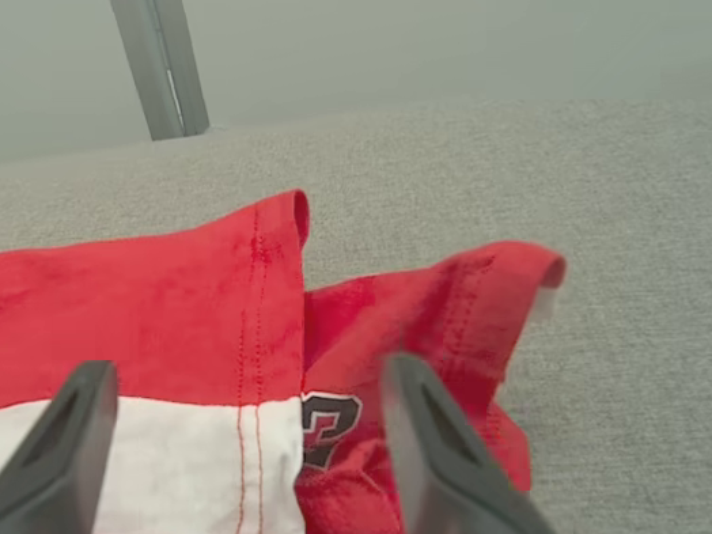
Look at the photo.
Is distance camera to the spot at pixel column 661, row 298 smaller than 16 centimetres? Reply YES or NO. NO
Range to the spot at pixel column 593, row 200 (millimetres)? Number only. 308
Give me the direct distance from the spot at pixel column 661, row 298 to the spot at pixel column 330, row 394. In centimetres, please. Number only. 13.5
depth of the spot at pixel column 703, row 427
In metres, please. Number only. 0.206
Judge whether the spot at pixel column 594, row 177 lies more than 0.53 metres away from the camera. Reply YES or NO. NO
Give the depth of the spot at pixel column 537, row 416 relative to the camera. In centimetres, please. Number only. 21.1
